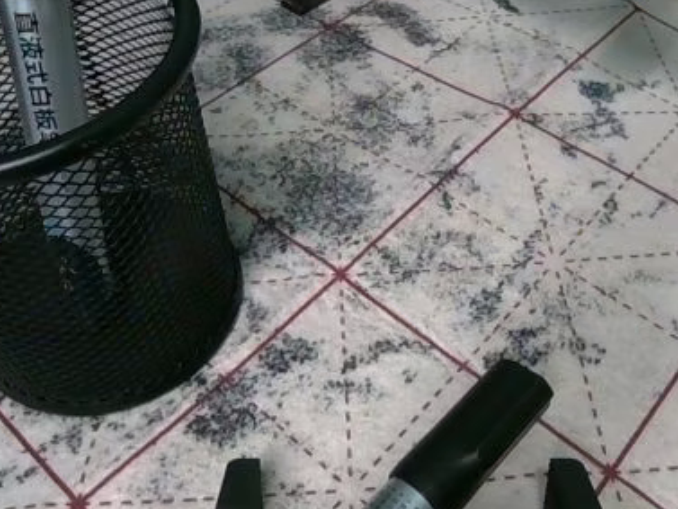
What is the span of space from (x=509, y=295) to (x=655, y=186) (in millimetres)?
75

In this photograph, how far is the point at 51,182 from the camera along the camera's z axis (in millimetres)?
140

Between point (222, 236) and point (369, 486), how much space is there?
0.271 ft

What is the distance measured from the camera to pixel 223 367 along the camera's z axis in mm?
212

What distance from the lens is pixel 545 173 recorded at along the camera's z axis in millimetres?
255

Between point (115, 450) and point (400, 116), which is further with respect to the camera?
point (400, 116)

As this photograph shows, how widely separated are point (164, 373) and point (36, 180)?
0.081 m

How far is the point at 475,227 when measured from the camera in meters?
0.241

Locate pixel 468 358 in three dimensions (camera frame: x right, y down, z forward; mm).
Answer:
(39, 31, 211)

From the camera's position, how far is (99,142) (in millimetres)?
136

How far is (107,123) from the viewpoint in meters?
0.136

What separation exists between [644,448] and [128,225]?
147 mm

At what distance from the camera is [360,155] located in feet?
0.869

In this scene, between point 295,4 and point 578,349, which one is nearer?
point 578,349

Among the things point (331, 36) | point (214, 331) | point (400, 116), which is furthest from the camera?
point (331, 36)

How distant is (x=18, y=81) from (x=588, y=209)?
0.180m

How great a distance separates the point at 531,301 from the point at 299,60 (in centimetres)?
14.9

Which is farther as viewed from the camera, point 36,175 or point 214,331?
point 214,331

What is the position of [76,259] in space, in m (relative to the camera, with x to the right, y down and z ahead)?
(-0.058, 0.001, 0.159)

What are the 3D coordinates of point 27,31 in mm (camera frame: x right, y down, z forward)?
(-73, -53, 170)

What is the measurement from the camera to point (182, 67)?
0.488 feet

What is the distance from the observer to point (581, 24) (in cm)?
31.1

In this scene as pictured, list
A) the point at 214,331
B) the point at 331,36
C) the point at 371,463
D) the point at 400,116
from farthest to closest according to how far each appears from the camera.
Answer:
the point at 331,36 > the point at 400,116 > the point at 214,331 > the point at 371,463
